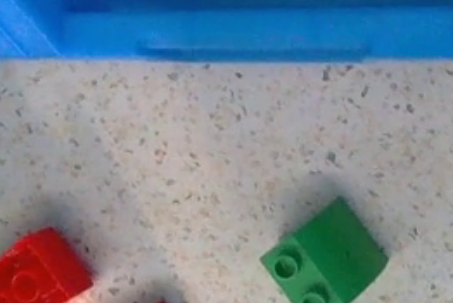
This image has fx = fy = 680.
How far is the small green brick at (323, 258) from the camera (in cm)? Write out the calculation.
Actual size: about 3.1 cm
Opposite edges: (299, 228), (355, 298)
Size in the image = sqrt((355 - 299)^2 + (298 - 228)^2) = 90 px
Distance = focal length * actual size / size in the image = 680 * 3.1 / 90 = 23.4 cm
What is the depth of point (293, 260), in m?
0.234
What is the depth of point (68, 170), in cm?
28.9
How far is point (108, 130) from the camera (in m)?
0.283
